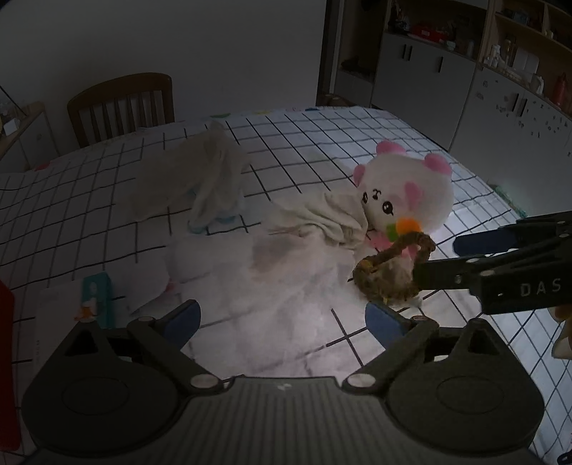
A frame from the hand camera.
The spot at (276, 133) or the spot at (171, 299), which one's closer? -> the spot at (171, 299)
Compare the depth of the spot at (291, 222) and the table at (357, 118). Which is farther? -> the table at (357, 118)
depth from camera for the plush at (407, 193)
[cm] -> 22 centimeters
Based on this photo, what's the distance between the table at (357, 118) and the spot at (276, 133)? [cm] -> 20 centimeters
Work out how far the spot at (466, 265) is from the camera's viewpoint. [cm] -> 12 centimeters
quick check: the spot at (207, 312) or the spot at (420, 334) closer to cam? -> the spot at (420, 334)
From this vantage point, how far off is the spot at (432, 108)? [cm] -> 175 centimeters
